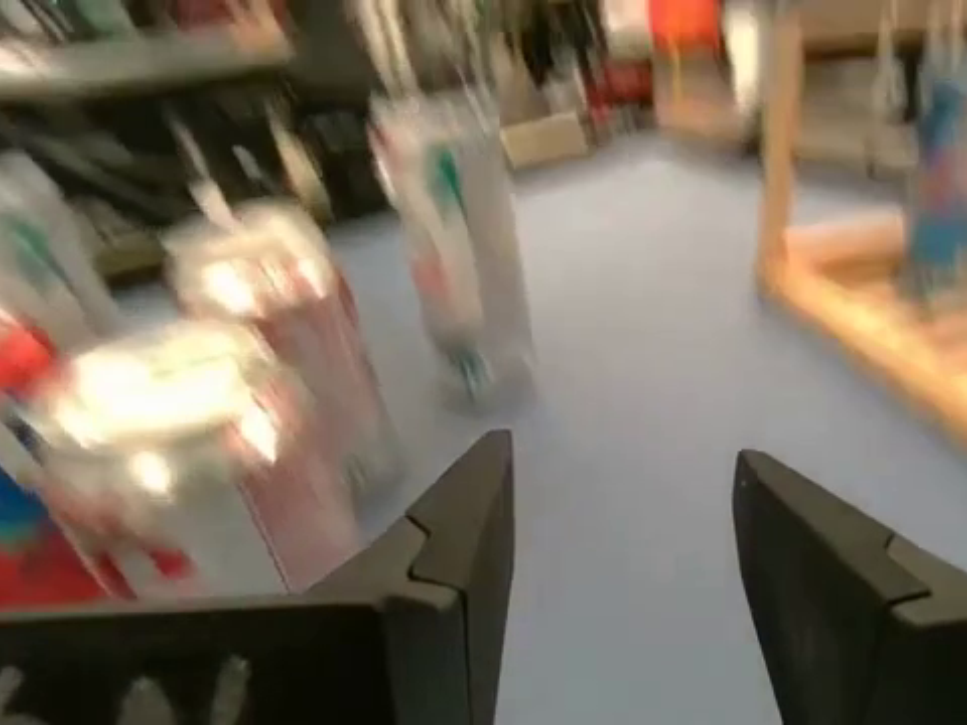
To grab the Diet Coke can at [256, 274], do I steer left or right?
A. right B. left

B

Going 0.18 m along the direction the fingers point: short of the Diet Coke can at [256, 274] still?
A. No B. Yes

A

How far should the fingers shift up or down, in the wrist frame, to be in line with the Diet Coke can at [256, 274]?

0.002 m up

